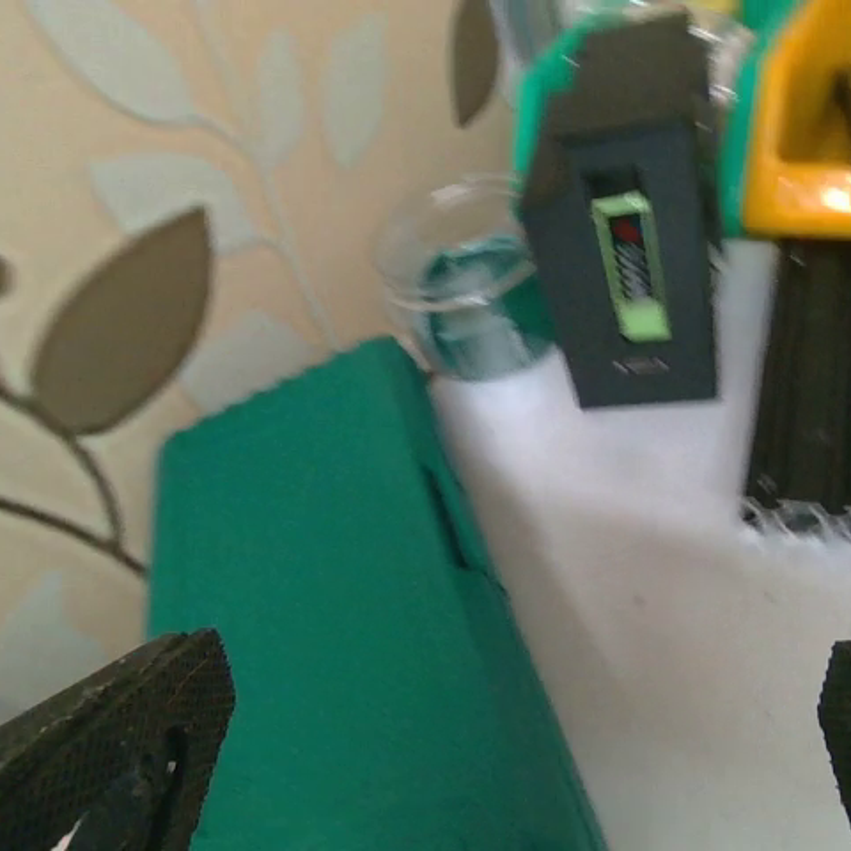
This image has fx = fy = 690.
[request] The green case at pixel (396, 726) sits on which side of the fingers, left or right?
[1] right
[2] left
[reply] [2]
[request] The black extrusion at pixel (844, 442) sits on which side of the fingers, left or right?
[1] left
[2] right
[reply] [2]
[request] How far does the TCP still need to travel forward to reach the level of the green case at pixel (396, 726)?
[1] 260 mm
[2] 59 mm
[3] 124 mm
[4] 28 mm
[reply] [2]
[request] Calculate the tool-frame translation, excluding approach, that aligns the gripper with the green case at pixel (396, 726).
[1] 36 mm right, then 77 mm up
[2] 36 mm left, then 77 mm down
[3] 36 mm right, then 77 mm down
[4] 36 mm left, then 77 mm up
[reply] [2]
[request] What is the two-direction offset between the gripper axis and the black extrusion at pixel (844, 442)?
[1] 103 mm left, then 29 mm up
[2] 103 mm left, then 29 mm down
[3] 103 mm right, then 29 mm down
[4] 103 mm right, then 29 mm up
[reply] [3]
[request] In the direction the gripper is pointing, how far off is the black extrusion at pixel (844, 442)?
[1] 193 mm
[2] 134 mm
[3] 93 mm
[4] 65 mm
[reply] [2]
